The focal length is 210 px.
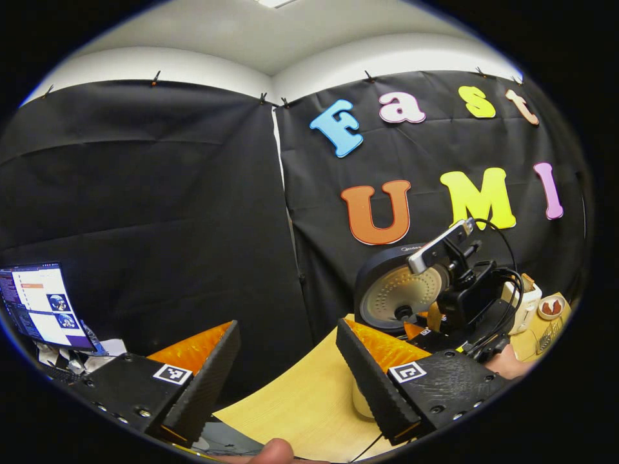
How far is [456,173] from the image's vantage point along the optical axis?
26.50 inches

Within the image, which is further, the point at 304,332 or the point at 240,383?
the point at 304,332

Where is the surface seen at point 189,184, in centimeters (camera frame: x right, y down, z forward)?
(-46.2, -21.1, 68.3)

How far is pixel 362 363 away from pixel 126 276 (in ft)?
2.495

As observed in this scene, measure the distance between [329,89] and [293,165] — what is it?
575mm

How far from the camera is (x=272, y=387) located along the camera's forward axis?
0.362 meters

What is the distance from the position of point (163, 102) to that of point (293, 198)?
86.1 cm

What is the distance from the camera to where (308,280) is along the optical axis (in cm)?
105.1

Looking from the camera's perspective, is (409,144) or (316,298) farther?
(316,298)

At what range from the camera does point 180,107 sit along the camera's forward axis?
2.062ft

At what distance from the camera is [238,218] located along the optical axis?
83.5 centimetres

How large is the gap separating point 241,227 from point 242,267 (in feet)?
0.636

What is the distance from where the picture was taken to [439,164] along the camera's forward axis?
718mm

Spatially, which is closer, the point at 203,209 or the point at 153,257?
the point at 153,257

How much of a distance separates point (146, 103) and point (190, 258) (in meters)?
0.806

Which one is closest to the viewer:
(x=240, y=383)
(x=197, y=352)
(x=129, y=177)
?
(x=197, y=352)

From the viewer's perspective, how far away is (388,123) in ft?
2.655

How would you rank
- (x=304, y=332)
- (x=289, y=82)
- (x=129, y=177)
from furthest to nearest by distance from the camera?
(x=289, y=82) > (x=304, y=332) > (x=129, y=177)

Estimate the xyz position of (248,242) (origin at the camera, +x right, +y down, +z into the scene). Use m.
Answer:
(-0.262, 0.053, 0.861)

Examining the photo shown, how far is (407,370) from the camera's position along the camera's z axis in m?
0.066

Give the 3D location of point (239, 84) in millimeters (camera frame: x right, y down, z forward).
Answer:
(-529, -1364, 1184)

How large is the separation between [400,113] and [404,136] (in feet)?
0.511

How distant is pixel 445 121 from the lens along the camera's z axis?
2.195ft
